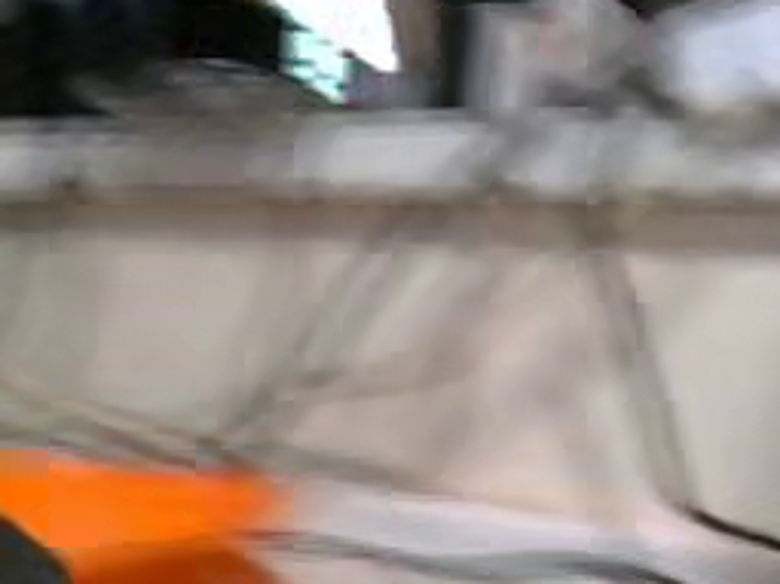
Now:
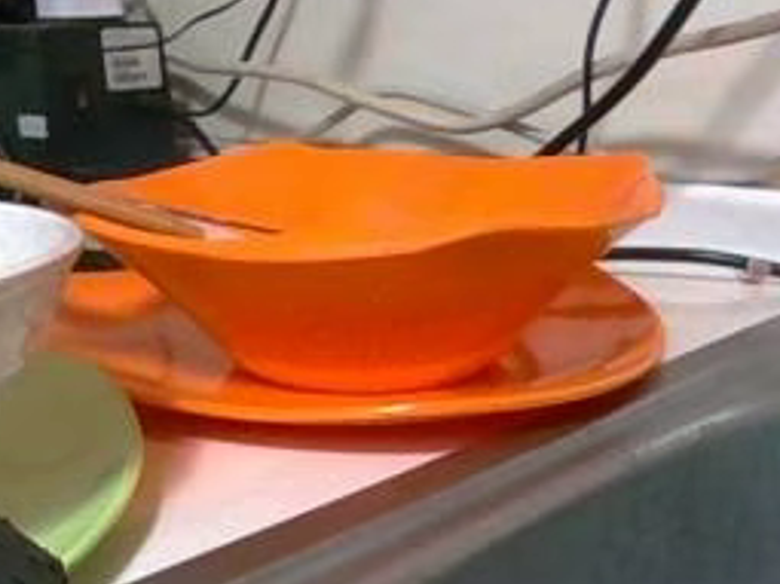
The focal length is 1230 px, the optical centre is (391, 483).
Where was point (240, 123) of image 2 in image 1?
out of view
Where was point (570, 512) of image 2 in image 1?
out of view
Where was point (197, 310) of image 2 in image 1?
out of view
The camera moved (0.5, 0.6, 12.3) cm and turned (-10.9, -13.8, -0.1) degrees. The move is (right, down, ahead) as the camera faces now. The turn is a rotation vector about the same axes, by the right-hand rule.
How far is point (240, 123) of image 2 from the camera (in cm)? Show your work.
In image 1: out of view, so can't triangulate
Depth by eye ≈ 74.6 cm
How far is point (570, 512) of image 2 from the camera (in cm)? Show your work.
In image 1: out of view, so can't triangulate
Depth by eye ≈ 32.9 cm
